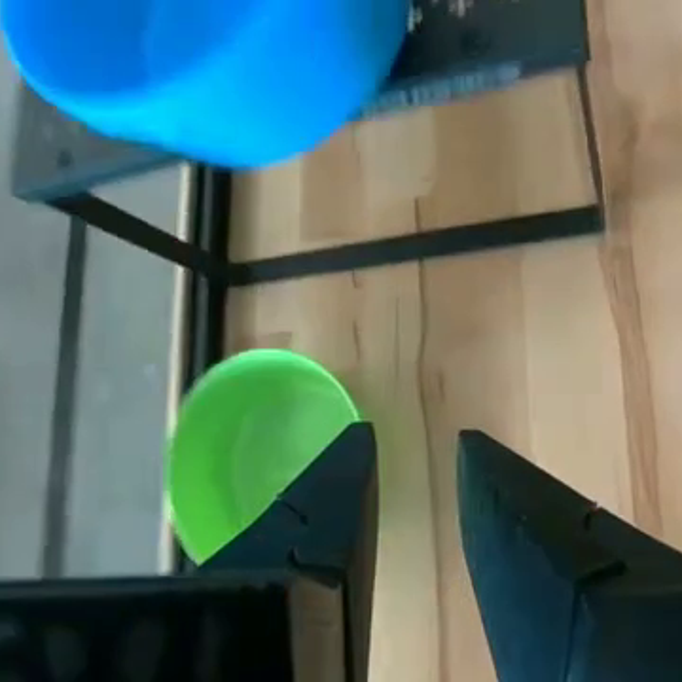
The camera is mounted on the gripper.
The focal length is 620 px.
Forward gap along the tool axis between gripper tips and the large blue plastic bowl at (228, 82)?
about 2.3 inches
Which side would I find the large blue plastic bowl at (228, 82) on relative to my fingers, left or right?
left
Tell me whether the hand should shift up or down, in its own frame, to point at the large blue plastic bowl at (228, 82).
up
